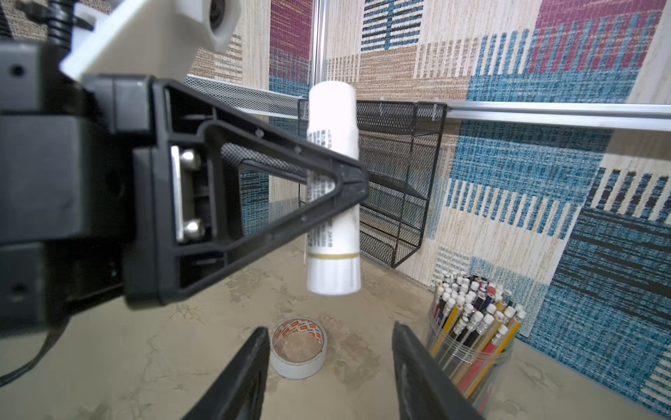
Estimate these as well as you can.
Does the tape roll near (298, 351) fall at a range of less than 200 millimetres from the camera? Answer: No
Can you measure the tape roll near (298, 351) to the white glue stick near (332, 225)? Answer: Around 354 millimetres
distance from camera to the white glue stick near (332, 225)? Answer: Around 102 millimetres
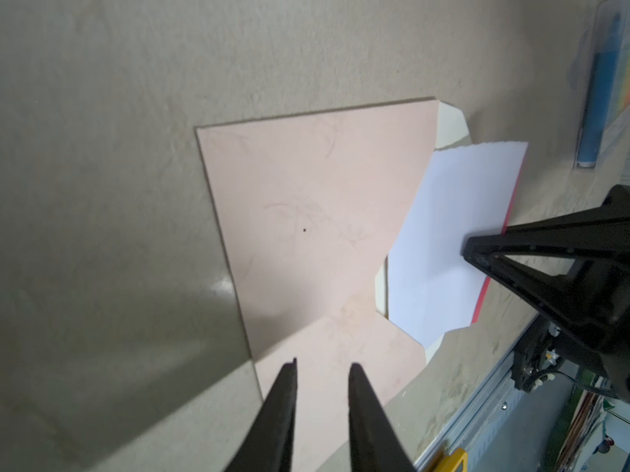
Does the peach envelope near (310, 212) fall at a range of less than 200 millimetres from the camera? Answer: Yes
Can you measure point (405, 266) to the letter near (449, 228)? Answer: Around 39 millimetres
distance from camera to the letter near (449, 228)? Answer: Around 157 millimetres
